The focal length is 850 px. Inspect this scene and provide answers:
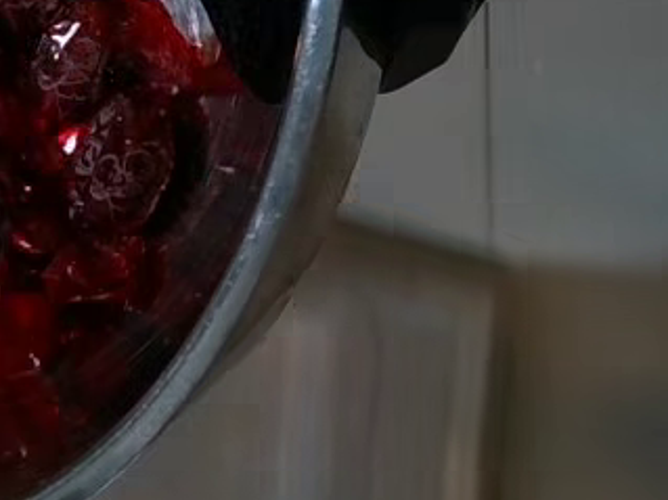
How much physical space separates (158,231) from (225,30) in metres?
0.060

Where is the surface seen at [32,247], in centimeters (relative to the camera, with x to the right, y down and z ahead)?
(-4.8, 0.0, 13.3)

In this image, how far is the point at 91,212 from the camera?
0.422 ft

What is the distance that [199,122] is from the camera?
0.129 meters

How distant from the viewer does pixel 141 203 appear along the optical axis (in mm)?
127

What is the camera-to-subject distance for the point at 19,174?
0.439 ft

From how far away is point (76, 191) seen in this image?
13.0cm

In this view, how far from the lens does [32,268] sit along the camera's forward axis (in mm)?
135

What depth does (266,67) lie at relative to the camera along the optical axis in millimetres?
80

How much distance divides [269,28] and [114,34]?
0.198 ft

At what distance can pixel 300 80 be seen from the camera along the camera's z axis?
0.078 meters

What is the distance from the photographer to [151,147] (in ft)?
0.409

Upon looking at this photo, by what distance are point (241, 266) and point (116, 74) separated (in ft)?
0.184

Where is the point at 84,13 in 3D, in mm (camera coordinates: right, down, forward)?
(-39, -37, 128)

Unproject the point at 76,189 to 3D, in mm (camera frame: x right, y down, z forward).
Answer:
(-40, -9, 130)
